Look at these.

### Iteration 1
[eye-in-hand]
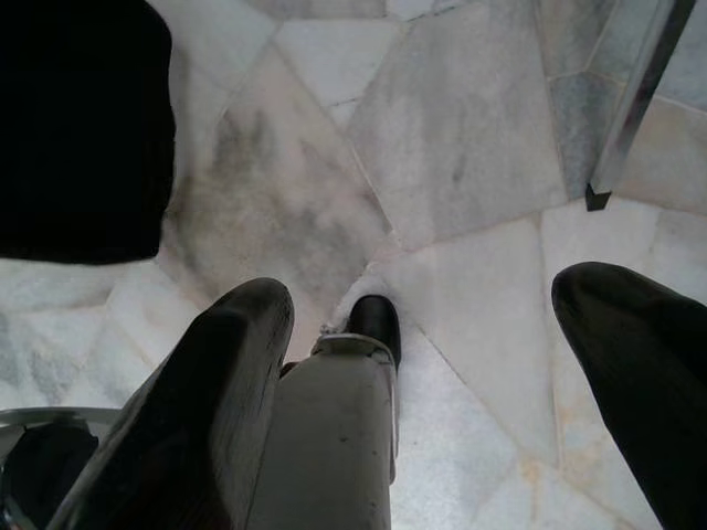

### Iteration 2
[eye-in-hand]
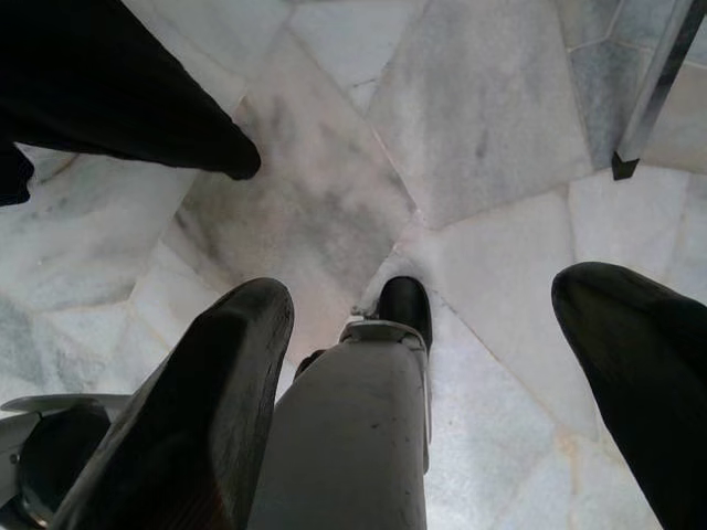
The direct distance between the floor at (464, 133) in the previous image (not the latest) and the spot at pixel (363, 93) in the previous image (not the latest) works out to 15.0 cm.
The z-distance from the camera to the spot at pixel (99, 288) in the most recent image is 68.5 cm.
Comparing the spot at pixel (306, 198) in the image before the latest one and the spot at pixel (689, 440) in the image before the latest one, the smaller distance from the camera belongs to the spot at pixel (689, 440) in the image before the latest one.
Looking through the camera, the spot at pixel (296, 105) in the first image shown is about 63.5 cm away.
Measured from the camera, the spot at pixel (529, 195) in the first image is 60.0 cm away.
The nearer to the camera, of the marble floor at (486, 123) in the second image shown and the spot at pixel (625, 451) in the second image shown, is the spot at pixel (625, 451) in the second image shown.
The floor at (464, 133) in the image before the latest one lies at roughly 60.8 cm from the camera.
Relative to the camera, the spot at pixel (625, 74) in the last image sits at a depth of 58.1 cm.
